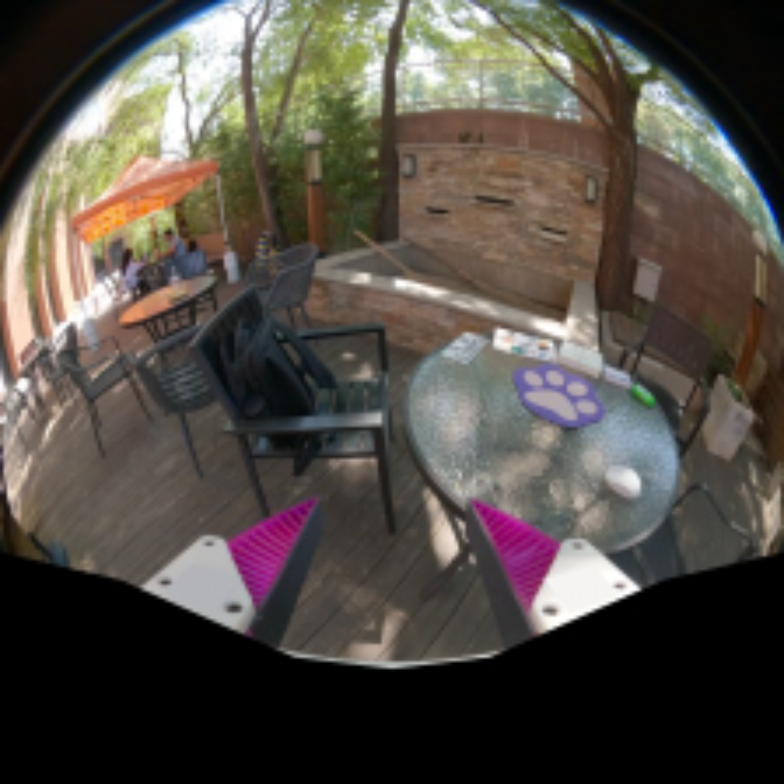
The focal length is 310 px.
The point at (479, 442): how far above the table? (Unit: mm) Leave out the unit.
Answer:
0
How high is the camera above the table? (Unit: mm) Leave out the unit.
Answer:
456
